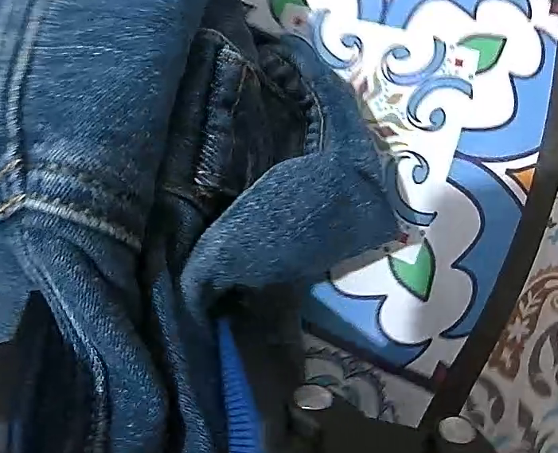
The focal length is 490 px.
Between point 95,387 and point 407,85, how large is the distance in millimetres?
105

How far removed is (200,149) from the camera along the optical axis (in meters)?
0.112

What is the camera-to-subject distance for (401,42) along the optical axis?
12.7 cm

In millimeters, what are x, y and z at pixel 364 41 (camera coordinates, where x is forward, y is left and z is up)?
(130, -26, 50)

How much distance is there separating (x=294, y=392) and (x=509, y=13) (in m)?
0.109

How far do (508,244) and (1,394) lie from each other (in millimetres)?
119

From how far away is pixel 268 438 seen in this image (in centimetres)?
7.7

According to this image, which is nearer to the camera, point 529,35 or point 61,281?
point 61,281

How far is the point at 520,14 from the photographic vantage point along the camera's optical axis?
11.5cm

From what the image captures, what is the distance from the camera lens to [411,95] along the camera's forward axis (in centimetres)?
12.6

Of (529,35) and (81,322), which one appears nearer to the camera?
(81,322)

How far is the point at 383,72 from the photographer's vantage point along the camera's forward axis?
129 mm

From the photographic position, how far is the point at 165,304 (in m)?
0.102

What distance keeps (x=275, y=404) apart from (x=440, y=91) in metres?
0.088

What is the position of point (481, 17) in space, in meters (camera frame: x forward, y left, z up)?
(0.119, -0.060, 0.053)

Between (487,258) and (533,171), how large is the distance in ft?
0.081

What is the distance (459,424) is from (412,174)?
66 millimetres

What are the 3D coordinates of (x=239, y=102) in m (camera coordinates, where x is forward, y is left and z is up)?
(0.116, 0.009, 0.030)

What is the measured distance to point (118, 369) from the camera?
9.1 centimetres

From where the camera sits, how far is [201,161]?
112 mm
